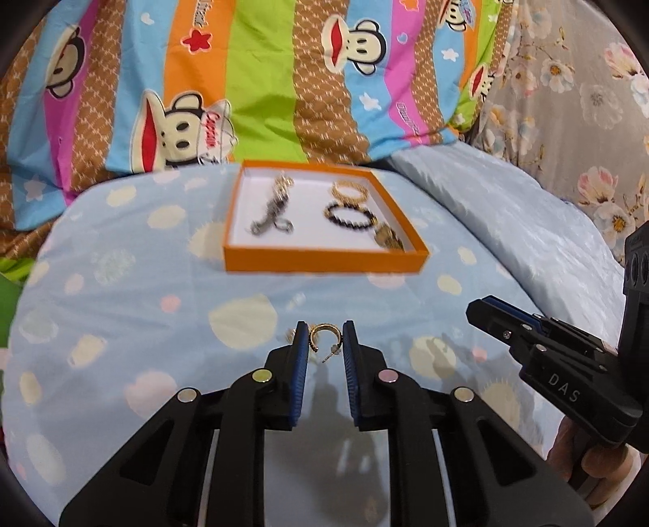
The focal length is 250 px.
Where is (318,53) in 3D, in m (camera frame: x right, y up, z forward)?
(-0.014, 0.487, 0.425)

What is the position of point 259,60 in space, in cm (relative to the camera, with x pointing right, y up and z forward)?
(-13.5, 42.4, 38.0)

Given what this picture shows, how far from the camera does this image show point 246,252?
0.204m

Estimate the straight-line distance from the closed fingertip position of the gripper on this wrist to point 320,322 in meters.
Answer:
0.070

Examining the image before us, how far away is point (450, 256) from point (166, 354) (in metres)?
0.339

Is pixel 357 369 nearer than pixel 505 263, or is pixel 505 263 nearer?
pixel 357 369

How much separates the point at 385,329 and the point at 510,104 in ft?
4.047

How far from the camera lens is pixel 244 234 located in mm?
256

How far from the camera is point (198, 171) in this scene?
0.342 meters

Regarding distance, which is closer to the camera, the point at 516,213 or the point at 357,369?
the point at 357,369

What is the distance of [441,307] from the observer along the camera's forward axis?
236 mm

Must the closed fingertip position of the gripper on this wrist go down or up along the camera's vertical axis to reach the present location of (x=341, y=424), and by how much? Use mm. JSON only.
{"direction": "down", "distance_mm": 73}

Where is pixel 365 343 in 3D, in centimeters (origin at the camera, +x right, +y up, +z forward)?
(3.3, -6.4, 19.2)

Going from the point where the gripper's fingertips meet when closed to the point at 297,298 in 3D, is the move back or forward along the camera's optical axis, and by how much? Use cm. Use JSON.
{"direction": "forward", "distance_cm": 8.0}

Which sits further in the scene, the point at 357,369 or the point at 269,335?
the point at 269,335

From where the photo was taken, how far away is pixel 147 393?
12.3cm

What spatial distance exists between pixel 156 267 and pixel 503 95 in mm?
1345

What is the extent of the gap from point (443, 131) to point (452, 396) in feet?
2.844

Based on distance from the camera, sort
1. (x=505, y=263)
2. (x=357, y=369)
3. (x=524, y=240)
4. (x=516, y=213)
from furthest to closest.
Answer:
1. (x=516, y=213)
2. (x=524, y=240)
3. (x=505, y=263)
4. (x=357, y=369)

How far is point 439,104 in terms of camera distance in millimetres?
633

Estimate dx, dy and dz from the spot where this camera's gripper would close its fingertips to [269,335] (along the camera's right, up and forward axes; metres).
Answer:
(-0.041, -0.020, 0.050)

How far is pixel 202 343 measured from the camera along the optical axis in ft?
0.537

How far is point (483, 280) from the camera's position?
0.286 meters

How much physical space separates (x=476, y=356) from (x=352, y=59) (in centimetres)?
67.0

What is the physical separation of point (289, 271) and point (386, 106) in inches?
22.10

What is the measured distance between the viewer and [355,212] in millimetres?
336

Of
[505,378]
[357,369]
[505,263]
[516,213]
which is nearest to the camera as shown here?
[357,369]
